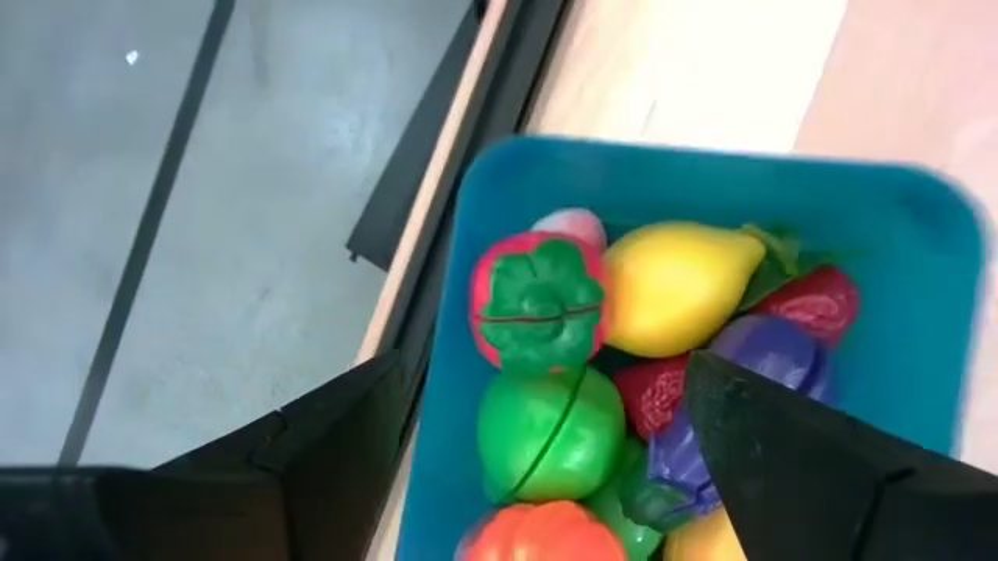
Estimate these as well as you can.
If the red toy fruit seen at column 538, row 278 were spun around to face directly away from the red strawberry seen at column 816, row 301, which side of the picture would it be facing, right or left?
Left
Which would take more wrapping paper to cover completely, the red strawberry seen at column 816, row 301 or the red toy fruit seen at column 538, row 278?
The red toy fruit
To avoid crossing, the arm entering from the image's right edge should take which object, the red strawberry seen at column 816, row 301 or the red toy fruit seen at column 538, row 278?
The red strawberry
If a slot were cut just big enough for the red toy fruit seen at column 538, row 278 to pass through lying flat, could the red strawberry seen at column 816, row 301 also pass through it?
Yes
